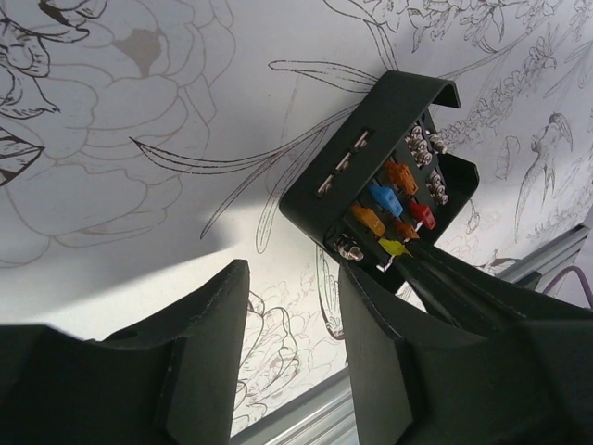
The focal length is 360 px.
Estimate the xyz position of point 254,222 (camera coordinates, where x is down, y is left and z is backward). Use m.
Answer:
(-0.001, 0.019, -0.163)

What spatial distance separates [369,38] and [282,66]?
0.150 ft

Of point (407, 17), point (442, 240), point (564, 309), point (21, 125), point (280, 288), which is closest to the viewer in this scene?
point (21, 125)

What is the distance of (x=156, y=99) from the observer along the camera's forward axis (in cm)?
11.5

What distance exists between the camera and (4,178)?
0.330 ft

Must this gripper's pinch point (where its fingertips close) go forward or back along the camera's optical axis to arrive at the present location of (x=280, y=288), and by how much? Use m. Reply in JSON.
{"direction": "forward", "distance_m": 0.045}

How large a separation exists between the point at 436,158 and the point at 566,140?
0.898 feet

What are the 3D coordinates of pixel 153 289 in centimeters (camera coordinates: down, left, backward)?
(2.7, 5.8, -14.7)

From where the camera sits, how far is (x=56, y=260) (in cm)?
11.9

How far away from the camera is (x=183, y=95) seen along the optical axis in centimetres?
12.0

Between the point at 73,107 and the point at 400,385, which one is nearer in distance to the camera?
the point at 400,385

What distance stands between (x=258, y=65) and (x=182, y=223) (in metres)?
0.066

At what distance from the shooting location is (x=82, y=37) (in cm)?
9.7

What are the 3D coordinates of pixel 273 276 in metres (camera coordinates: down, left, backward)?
(0.027, 0.012, -0.187)

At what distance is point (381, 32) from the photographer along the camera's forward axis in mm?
158

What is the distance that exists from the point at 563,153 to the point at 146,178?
416 mm

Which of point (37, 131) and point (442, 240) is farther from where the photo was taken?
point (442, 240)

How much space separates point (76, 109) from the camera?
0.340 feet

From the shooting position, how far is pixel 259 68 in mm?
132

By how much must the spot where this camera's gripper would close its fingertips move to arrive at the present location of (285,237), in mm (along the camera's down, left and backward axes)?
(-11, -1, -30)

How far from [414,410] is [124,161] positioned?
4.28 inches

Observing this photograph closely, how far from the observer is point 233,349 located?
11.7cm

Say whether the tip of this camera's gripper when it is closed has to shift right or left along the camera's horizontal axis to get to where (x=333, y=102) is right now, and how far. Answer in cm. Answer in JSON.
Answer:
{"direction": "right", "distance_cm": 2.2}

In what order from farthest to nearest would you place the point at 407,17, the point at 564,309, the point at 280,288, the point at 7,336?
1. the point at 280,288
2. the point at 407,17
3. the point at 564,309
4. the point at 7,336

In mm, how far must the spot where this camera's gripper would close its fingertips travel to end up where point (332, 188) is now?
39

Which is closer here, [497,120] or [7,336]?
[7,336]
